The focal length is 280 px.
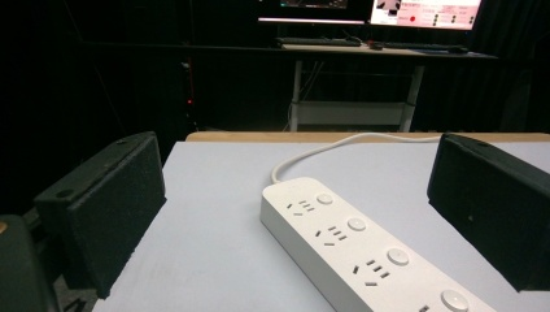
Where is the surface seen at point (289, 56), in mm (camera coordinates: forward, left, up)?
(1204, -63, 426)

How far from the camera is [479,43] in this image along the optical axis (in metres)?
2.03

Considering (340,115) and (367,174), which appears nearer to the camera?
(367,174)

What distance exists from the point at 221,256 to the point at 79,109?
1236 millimetres

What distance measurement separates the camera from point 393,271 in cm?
19.9

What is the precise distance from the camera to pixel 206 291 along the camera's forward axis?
211mm

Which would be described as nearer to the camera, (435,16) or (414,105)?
(435,16)

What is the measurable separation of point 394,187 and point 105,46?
1.22 m

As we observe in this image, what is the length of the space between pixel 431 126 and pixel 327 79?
1119mm

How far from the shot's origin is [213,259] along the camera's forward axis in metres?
0.24

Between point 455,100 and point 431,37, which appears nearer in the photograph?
point 431,37

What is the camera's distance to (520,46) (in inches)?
77.32

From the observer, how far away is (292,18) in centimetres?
161.5

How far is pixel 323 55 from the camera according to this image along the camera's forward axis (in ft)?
4.02

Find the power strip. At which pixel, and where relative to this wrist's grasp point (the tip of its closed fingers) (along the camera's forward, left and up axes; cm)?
(362, 250), offset (10.4, -5.7, -7.0)

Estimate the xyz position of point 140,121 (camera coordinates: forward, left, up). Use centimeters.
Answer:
(140.1, 67.1, 17.3)

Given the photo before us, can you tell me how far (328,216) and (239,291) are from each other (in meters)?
0.10

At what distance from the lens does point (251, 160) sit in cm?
42.2
